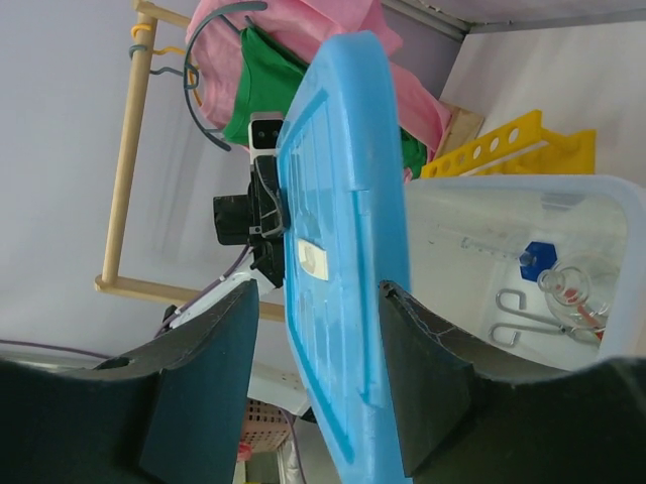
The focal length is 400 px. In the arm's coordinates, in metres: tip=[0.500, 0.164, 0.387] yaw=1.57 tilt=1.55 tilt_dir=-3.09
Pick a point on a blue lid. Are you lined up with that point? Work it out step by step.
Blue lid: at (339, 148)
Spot straight below the gripper: (359, 297)
Error right in the picture: about 0.025 m (measured parallel to the ground, though from here the point appears left of the landing spot)
Error up in the picture: about 0.051 m
Picture right, in the arm's axes = (cos(yaw), sin(yaw)) = (cos(1.57), sin(1.57)) = (0.001, 1.000)
Picture up, in the arm's axes = (-sin(yaw), cos(yaw)) = (-1.000, 0.001)
Move = error right * picture right + error up * picture up = 0.025 * (0.001, 1.000) + 0.051 * (-1.000, 0.001) = (-0.051, 0.025) m
New position = tip + move = (0.500, 0.164) + (-0.051, 0.025) = (0.449, 0.189) m
Length of the move = sqrt((-0.051)^2 + 0.025^2) = 0.057 m
Lined up (within 0.02 m)? 0.057 >= 0.02, so no
